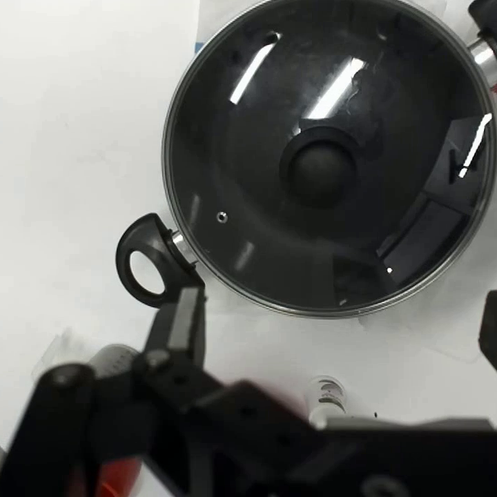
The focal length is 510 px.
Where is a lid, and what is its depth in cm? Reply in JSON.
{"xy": [330, 150], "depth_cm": 33.3}
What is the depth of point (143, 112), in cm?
51.3
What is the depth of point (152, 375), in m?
0.110
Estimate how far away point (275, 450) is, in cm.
8.2
